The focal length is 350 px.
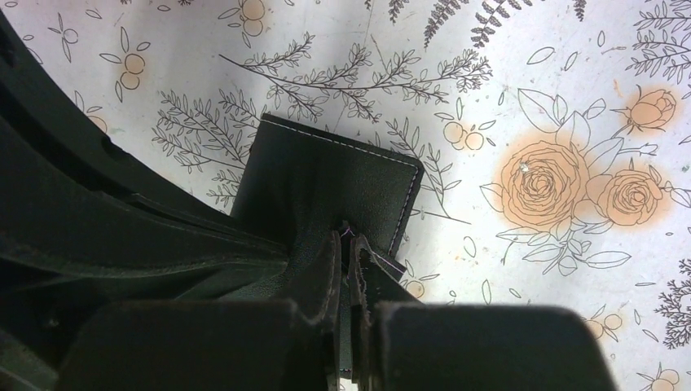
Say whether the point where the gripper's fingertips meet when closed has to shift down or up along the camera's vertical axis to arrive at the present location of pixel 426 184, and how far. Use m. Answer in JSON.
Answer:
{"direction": "up", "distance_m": 0.025}

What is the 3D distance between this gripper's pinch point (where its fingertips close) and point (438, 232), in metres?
0.047

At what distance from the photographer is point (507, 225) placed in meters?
0.165

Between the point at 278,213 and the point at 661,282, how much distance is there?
185mm

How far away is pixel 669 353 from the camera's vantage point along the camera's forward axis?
0.172 metres

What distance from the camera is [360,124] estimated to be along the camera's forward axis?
16.1 centimetres

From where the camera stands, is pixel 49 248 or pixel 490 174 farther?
pixel 490 174

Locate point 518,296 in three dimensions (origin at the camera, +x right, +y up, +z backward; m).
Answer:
(0.083, -0.047, -0.171)

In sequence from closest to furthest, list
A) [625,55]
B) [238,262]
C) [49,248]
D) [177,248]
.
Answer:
[49,248] → [177,248] → [238,262] → [625,55]

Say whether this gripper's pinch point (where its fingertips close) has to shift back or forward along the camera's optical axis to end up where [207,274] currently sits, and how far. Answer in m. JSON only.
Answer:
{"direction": "back", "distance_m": 0.032}

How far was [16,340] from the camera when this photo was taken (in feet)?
0.231

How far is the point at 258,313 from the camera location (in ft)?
0.109

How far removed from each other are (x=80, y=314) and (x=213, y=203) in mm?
80

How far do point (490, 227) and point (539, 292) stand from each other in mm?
41

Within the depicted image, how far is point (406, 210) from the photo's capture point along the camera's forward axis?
15.8 centimetres

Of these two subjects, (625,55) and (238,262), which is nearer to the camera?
(238,262)

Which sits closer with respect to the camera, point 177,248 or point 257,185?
point 177,248

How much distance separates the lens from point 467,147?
161mm

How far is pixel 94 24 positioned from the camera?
0.159m

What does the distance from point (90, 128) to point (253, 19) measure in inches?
3.84

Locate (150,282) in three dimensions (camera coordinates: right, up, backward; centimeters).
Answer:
(-5.9, -2.5, -10.5)

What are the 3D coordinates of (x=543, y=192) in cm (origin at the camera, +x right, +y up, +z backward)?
(9.0, 0.3, -16.3)

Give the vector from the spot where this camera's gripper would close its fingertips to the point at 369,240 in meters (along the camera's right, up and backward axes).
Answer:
(0.010, 0.000, -0.010)

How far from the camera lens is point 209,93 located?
0.531 feet

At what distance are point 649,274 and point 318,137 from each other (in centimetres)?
17.0

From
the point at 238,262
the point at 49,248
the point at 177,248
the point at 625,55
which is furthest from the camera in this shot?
the point at 625,55
